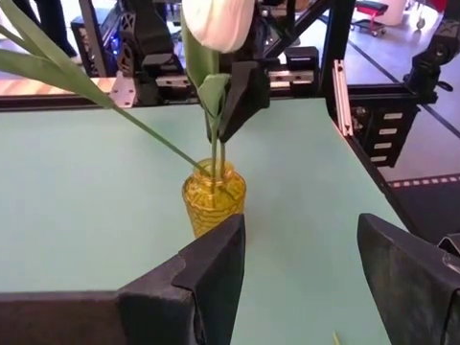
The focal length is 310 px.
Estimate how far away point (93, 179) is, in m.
0.451
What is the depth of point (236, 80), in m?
0.294
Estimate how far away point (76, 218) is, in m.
0.396
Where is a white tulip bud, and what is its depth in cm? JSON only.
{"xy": [218, 24], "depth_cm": 14.2}
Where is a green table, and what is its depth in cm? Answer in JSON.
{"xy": [70, 193], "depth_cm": 42.8}
